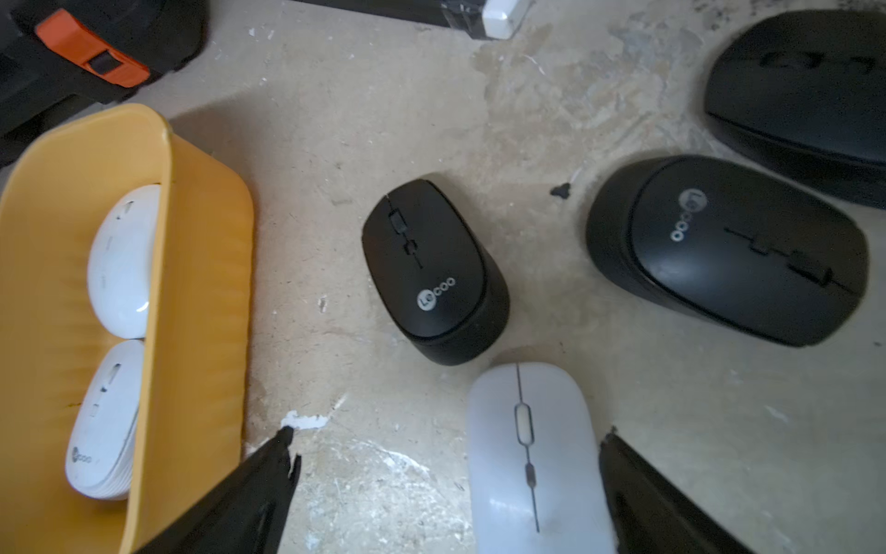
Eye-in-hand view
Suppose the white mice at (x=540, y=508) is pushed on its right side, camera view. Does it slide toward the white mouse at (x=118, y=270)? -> Yes.
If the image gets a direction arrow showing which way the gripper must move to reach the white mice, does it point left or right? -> Right.
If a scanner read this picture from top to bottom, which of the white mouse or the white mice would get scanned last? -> The white mice.
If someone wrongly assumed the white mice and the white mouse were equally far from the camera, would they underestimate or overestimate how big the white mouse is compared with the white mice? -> Underestimate.
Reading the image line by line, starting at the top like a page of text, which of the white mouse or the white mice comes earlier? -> The white mouse.
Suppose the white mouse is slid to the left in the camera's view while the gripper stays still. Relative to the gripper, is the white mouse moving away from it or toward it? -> Away from it.
